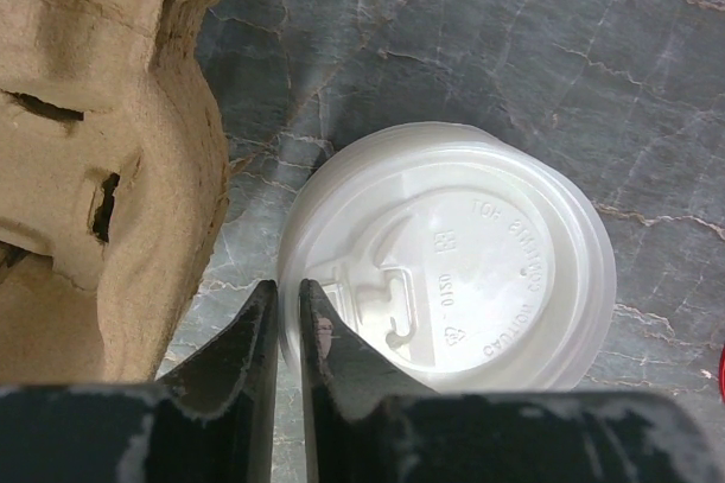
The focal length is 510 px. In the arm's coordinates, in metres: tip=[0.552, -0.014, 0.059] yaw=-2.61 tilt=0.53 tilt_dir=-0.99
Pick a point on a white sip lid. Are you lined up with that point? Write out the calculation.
White sip lid: at (447, 240)
Where the gripper would land: (291, 238)
Gap right in the image ≈ 0.046 m
Gap up in the image ≈ 0.015 m
Image right, in the arm's axes = (cos(yaw), sin(yaw)) = (cos(-2.61), sin(-2.61)) = (-0.862, -0.507)
Image up, in the arm's axes = (-sin(yaw), cos(yaw)) = (0.507, -0.862)
Move = gap right × image right + gap up × image up = 0.046 × (-0.862, -0.507) + 0.015 × (0.507, -0.862) = (-0.032, -0.036) m
New position = tip + move = (0.552, -0.014) + (-0.032, -0.036) = (0.520, -0.050) m
Length of the move = √((-0.032)² + (-0.036)²) = 0.048 m
Lined up (within 0.02 m)? 0.048 ≥ 0.02, so no
